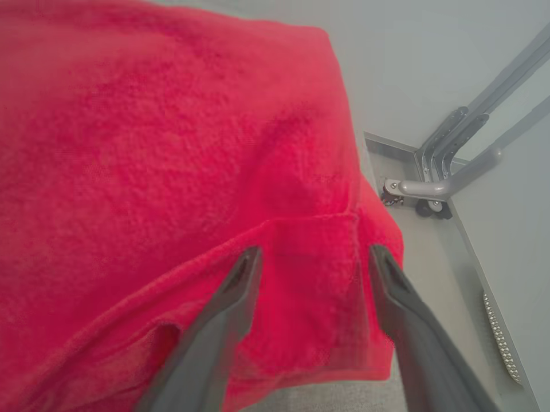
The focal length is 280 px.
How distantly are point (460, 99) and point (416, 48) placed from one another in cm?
17.9

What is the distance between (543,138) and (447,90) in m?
0.26

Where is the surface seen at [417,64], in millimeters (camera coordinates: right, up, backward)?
(307, 306, -592)

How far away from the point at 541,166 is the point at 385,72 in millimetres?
363

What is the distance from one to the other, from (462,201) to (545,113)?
0.686 feet

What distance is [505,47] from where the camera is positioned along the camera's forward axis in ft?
1.73

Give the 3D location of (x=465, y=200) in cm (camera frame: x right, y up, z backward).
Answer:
(40.3, 1.4, -55.2)

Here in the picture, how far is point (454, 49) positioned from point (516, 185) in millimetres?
313

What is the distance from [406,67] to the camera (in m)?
0.60

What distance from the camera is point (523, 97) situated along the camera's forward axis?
54.1 cm

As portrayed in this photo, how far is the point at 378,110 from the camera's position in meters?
0.69

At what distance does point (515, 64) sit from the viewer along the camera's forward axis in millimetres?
533

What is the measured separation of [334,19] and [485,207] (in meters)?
0.47

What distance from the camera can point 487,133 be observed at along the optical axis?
24.28 inches

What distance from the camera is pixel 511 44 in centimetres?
52.0

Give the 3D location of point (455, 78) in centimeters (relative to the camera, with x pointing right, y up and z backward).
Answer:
(40.2, 28.9, -60.0)

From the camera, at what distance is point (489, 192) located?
49.5cm

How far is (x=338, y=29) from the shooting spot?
553mm
